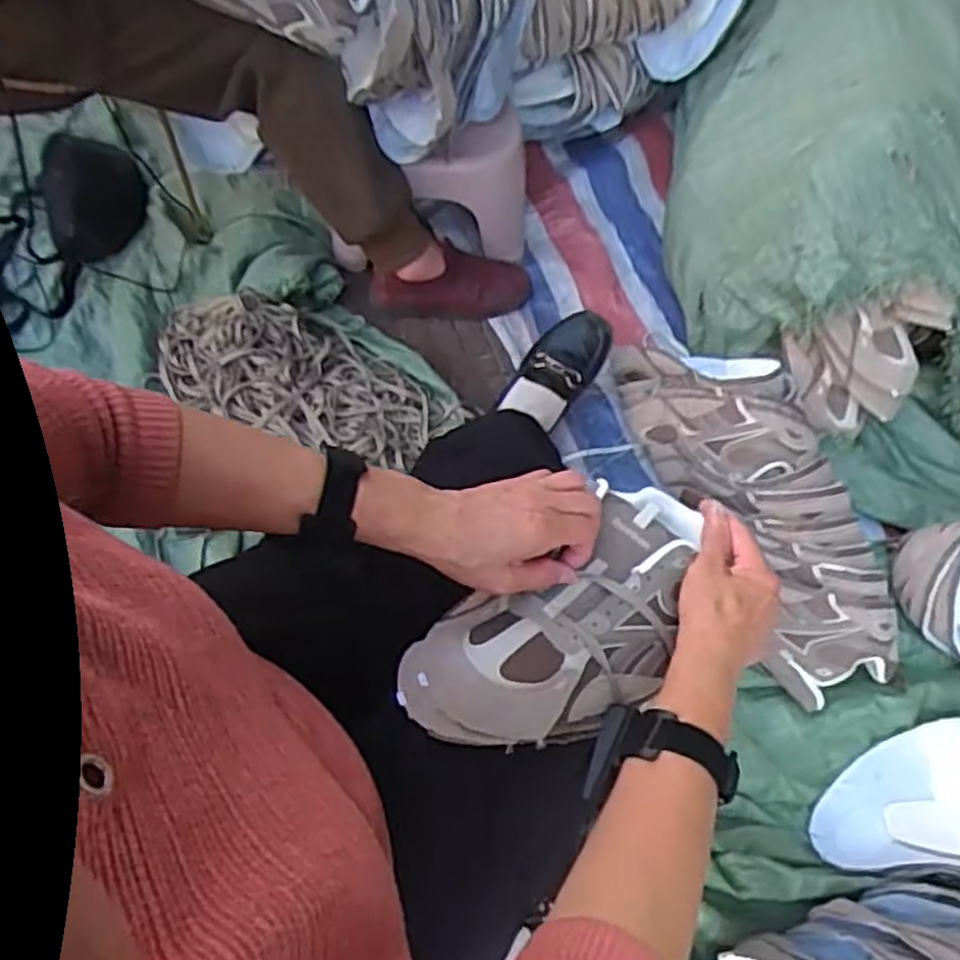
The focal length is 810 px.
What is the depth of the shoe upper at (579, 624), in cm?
57.2
